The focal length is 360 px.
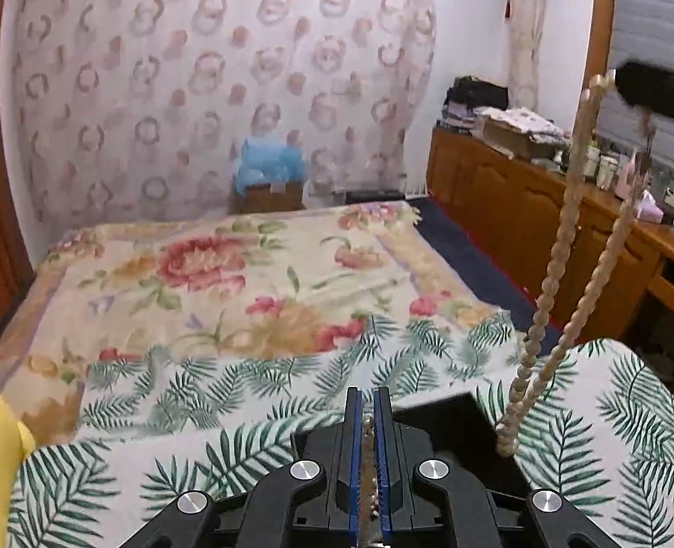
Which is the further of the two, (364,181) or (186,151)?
(364,181)

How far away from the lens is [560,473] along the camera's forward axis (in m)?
0.223

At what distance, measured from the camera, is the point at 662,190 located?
105.6 cm

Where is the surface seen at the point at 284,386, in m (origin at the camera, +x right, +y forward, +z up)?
(-0.098, 0.636, -0.202)

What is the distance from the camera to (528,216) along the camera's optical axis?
57.92 inches

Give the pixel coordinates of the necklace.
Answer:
(557, 272)

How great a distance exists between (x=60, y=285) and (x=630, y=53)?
8.221 ft

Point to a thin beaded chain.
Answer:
[375,501]

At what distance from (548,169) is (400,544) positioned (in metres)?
1.728

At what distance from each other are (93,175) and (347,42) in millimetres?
1503

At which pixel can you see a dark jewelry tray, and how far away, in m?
[451, 414], 0.230 m

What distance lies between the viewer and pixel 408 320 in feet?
2.719

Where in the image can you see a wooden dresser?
(602, 241)

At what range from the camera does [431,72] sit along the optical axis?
1.872 metres

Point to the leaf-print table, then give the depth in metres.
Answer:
(634, 438), 0.240 metres

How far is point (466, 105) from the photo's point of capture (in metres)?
1.826

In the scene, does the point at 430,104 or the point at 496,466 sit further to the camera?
the point at 430,104

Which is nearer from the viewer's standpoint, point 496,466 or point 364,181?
point 496,466

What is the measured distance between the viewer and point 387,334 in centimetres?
69.4

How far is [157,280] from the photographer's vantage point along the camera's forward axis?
0.924 meters

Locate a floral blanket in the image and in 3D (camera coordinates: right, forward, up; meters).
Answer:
[226, 272], at (-0.306, 0.975, 0.009)

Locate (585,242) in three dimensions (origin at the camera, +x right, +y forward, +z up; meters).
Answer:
(0.966, 1.181, 0.148)

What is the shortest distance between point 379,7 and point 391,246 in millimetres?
1434
